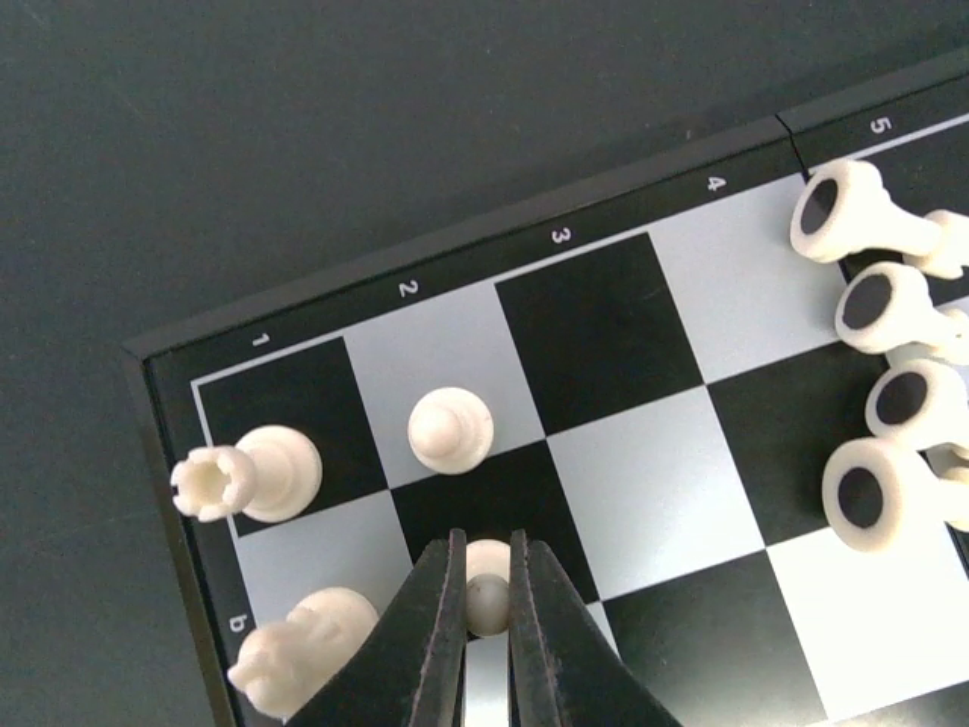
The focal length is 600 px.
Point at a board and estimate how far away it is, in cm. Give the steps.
Pixel: (633, 317)
Opposite edges: (132, 390), (868, 390)
Size in pixels = 868 − 132 = 736 px
Actual size ≈ 14.3 cm
Distance from the camera = focal length × actual size ÷ size in pixels = 600 × 14.3 ÷ 736 = 11.7 cm
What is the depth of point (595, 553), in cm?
10.9
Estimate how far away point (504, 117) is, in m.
0.135
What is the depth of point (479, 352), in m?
0.115
